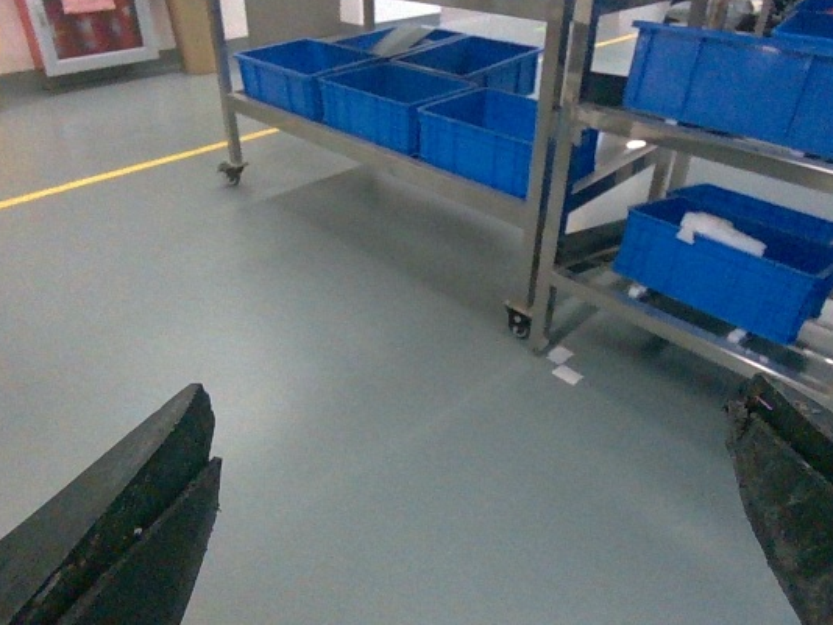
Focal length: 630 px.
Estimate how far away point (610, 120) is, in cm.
128.8
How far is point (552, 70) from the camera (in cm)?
135.0
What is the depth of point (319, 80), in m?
2.057
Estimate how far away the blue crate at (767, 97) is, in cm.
106.9
